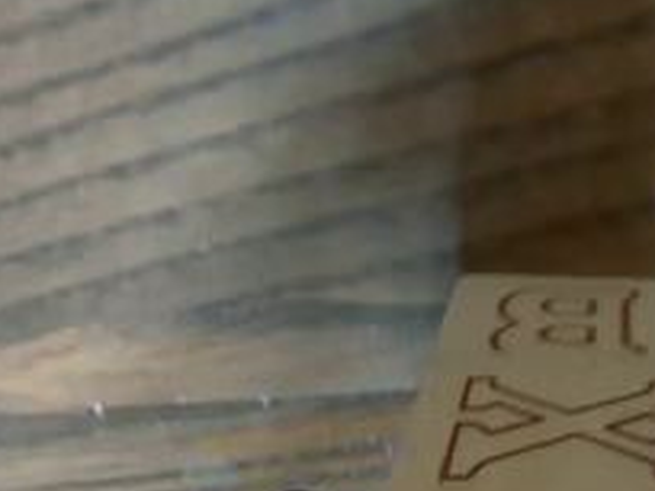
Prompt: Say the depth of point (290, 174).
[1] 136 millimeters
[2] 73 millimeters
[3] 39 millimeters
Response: 1

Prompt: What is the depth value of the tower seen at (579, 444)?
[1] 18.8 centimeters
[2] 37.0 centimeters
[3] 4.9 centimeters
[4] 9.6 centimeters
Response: 4

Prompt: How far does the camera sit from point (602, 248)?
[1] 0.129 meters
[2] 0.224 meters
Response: 1

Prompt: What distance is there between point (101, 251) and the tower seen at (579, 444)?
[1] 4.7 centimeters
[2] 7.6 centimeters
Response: 2

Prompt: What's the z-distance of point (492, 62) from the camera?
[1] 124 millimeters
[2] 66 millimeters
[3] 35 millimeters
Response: 1

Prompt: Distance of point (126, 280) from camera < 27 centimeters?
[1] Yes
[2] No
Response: 1

